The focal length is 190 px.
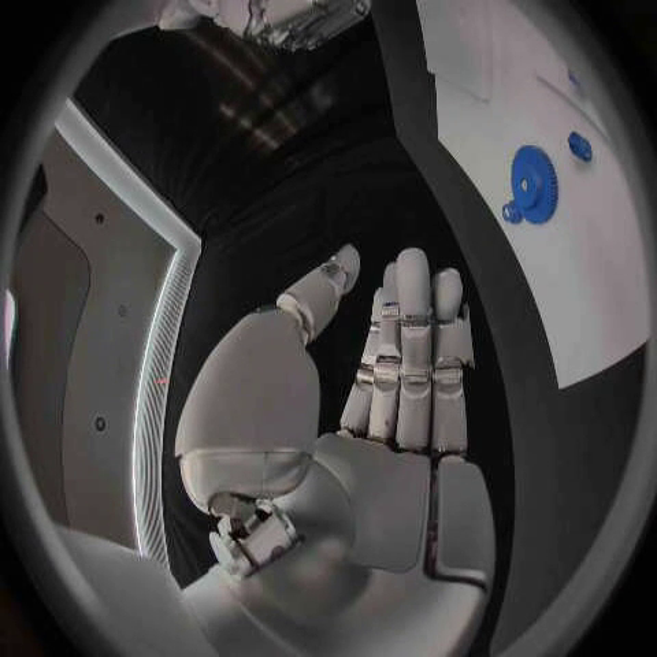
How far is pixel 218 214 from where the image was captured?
1270 millimetres

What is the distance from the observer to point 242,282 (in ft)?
3.393

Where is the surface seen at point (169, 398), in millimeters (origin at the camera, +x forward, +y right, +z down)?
(1080, -1253, 440)

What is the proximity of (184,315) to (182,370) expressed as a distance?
377 mm

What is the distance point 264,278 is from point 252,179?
2.293ft

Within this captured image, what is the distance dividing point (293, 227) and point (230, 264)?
1.662 ft

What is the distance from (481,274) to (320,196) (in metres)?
0.936

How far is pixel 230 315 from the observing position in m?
1.006

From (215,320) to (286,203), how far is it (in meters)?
0.753

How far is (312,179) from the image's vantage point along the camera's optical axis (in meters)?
1.031

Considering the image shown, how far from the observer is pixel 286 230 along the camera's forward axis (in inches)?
39.38

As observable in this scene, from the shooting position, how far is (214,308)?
1090 mm

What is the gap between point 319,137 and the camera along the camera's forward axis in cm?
97.3

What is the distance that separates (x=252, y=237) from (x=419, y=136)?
107.5 cm

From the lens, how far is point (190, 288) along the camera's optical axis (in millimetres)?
1292

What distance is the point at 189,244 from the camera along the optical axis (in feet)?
4.081

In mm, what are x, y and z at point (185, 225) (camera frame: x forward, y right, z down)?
(1186, -1211, -689)

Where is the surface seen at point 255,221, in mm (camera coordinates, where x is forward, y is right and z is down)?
(1156, -524, -598)
